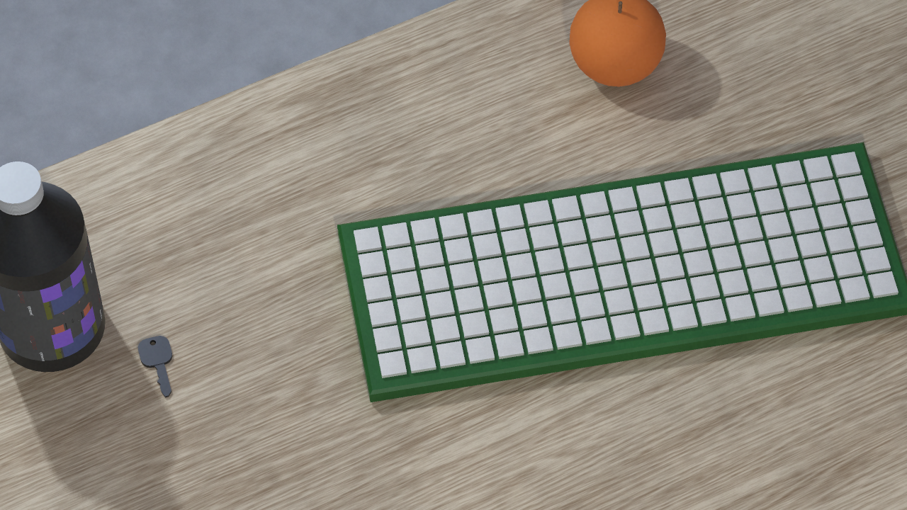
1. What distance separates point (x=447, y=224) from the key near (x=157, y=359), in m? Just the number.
0.21
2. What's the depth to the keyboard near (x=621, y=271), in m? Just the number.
1.81
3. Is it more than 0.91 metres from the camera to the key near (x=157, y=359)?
yes
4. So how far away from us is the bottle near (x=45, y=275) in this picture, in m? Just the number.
1.70
